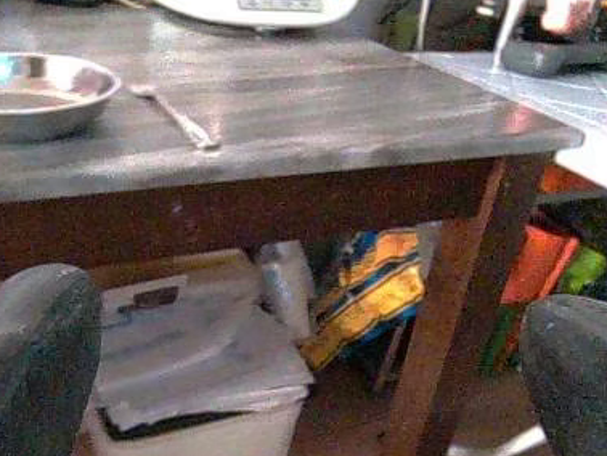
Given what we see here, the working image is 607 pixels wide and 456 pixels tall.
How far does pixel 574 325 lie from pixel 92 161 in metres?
0.386

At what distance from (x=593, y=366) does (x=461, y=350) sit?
2.253ft

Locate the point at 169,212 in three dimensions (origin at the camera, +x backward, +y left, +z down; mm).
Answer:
(-491, 102, -11)

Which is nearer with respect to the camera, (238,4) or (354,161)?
(354,161)

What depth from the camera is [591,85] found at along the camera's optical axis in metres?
0.818

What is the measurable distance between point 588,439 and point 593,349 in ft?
0.038

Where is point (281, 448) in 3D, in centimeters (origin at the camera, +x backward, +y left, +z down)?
(-101.5, 3.5, 35.0)

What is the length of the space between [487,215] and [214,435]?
524 millimetres

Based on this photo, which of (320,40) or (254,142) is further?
(320,40)

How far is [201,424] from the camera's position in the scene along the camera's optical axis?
90.8 centimetres

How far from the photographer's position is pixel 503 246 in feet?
2.239

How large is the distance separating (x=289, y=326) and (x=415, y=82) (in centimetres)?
51.0

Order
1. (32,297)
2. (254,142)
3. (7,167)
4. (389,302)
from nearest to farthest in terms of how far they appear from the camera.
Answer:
(32,297), (7,167), (254,142), (389,302)

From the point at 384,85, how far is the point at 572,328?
2.029ft

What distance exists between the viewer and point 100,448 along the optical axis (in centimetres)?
87.3

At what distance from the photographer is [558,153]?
25.78 inches

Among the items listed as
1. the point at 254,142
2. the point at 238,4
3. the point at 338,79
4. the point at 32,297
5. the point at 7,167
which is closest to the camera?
the point at 32,297

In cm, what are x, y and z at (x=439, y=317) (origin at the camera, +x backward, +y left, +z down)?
(-73.4, -15.1, 10.0)

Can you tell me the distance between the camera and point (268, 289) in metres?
1.108

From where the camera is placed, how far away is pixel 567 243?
1172 millimetres

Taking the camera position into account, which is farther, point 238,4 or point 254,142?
point 238,4

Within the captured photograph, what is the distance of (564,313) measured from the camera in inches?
3.74

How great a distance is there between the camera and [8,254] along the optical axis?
0.432 m
